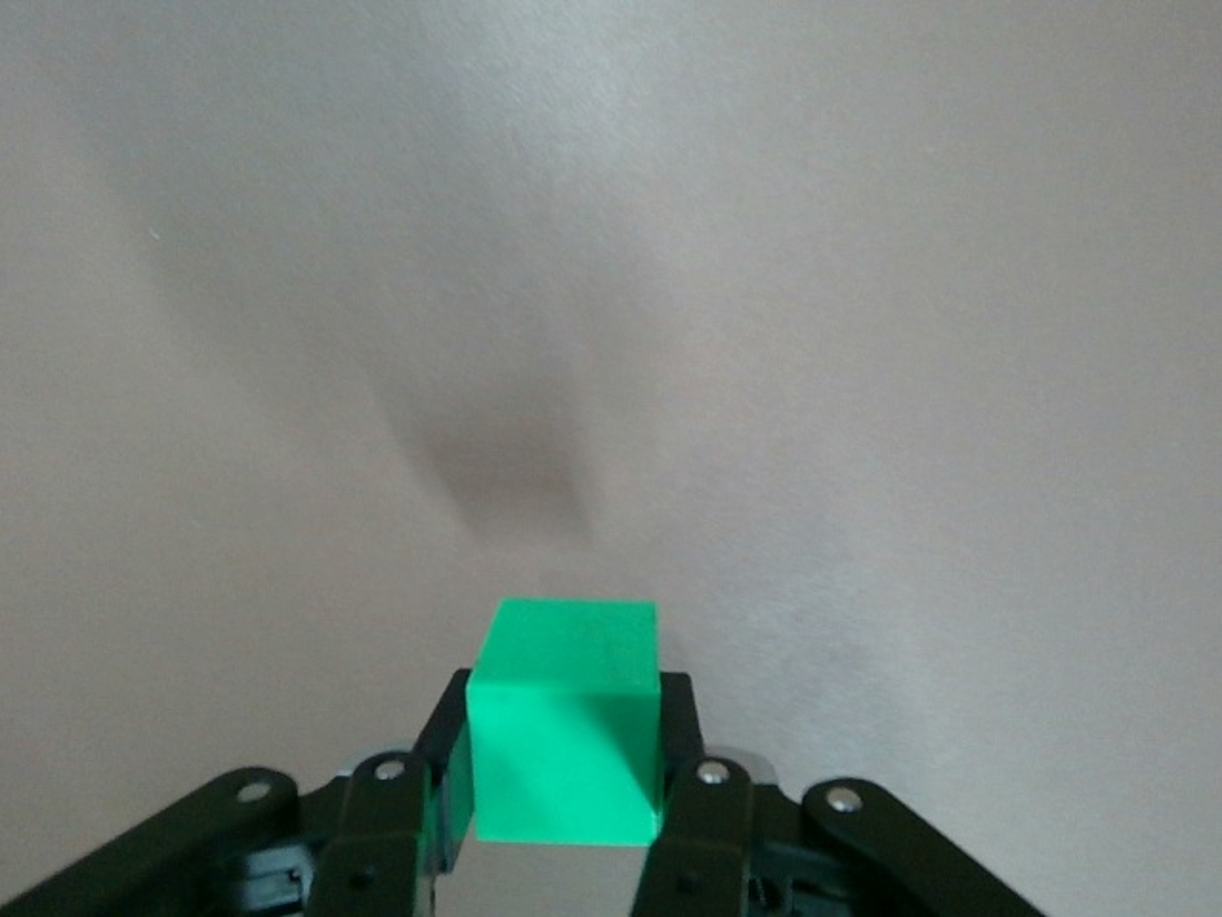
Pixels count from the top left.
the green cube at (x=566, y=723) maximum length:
48 millimetres
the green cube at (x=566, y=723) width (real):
33 millimetres
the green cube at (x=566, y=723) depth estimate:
129 millimetres
